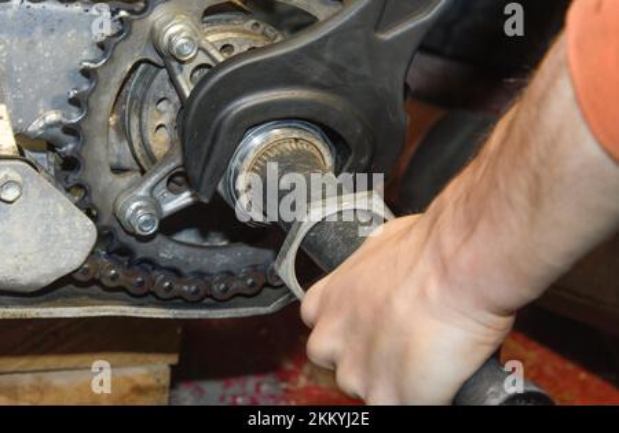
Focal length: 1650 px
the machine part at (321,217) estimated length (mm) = 68
